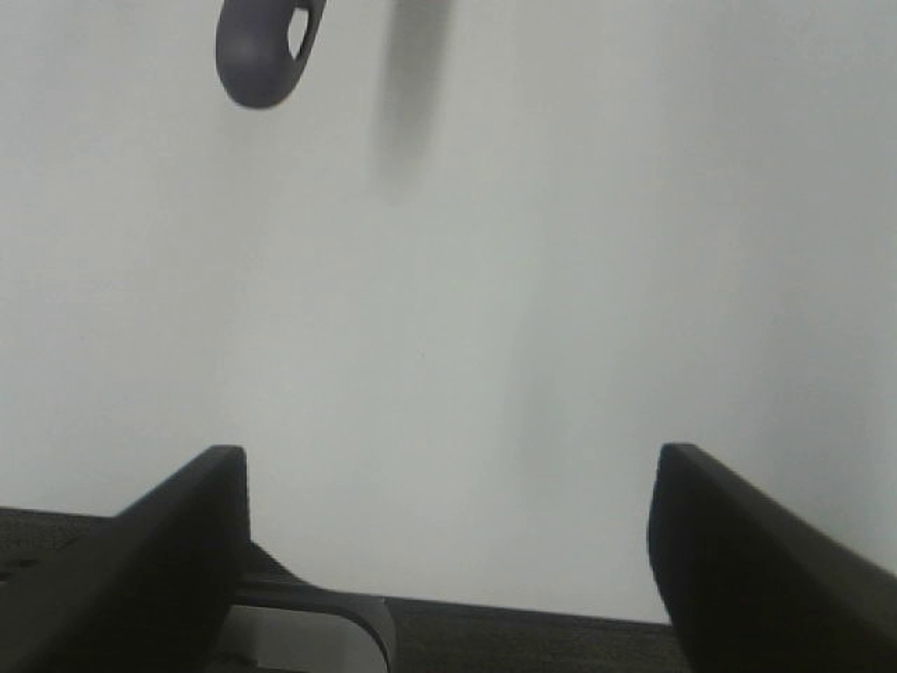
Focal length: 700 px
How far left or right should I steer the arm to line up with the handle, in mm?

59 millimetres left.

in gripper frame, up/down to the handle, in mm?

64 millimetres up.

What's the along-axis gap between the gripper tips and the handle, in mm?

About 144 millimetres.

